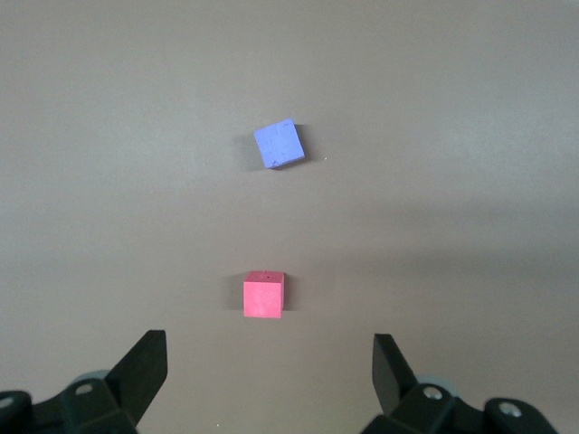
Should the arm shift up or down, in the image from its camera, to be aimed at the purple-blue cube?

Up.

How far is the purple-blue cube from where the picture was taken?

518 mm.

Can you confirm the jaws are lined up with the block seen at x=262, y=285 to within 50 mm?

No.

